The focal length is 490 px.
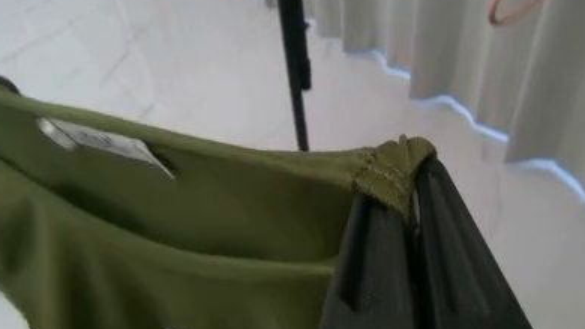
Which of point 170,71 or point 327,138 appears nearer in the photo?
point 327,138

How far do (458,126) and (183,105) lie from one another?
94.8 centimetres

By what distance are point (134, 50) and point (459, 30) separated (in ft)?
4.314

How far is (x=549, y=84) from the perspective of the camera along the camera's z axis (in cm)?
118.5

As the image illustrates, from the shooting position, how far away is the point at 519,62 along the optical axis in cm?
127.5

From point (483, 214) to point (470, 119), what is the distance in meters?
0.397

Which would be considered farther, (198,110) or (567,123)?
(198,110)

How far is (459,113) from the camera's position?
1563 millimetres

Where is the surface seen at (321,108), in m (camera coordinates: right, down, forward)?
(0.102, -0.190, 1.672)

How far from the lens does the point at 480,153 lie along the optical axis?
56.15 inches

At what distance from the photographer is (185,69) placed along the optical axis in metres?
1.939

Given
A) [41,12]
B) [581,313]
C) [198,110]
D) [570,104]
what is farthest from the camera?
[41,12]

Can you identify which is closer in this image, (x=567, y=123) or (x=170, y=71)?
(x=567, y=123)

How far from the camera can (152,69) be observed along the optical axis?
77.47 inches

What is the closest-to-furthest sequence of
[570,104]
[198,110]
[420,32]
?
[570,104]
[420,32]
[198,110]

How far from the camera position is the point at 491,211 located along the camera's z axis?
4.160ft

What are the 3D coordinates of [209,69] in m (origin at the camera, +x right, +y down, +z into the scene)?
(-0.311, -0.360, 1.918)

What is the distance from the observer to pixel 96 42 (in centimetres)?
216.3

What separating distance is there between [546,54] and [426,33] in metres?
0.411

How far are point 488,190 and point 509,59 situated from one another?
37.1 cm

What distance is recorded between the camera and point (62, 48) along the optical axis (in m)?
2.151

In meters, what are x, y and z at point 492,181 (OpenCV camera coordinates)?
(0.576, 0.047, 1.342)

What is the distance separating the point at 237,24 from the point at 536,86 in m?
1.330
